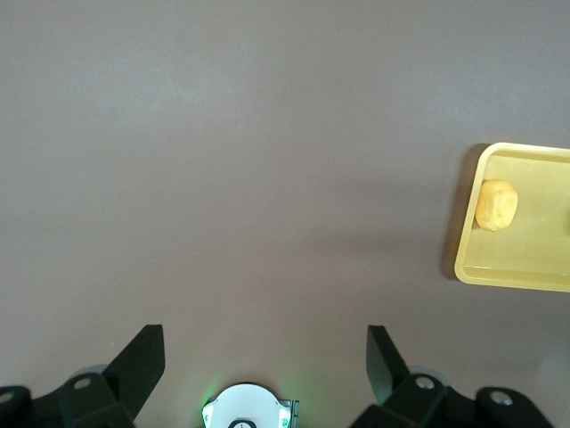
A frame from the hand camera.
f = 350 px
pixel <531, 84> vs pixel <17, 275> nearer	Pixel <531, 84>.
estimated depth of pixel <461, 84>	0.584 m.
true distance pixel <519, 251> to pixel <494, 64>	0.348 m.
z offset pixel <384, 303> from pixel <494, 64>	0.107 m.
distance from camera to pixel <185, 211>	0.642 m.
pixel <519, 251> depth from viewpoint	0.659 m.
